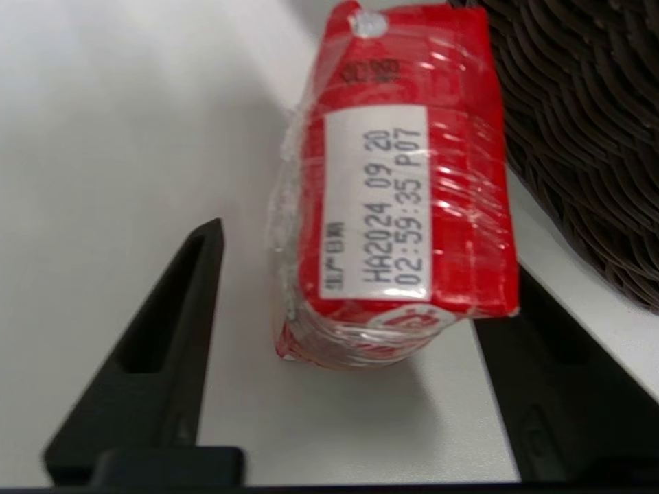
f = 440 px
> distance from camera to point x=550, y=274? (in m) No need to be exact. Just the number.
0.16
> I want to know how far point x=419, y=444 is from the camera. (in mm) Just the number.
139
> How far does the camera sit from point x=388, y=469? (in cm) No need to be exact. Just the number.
14
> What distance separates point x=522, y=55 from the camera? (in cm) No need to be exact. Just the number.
13
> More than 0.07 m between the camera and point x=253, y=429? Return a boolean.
true
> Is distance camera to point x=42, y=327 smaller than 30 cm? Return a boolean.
true
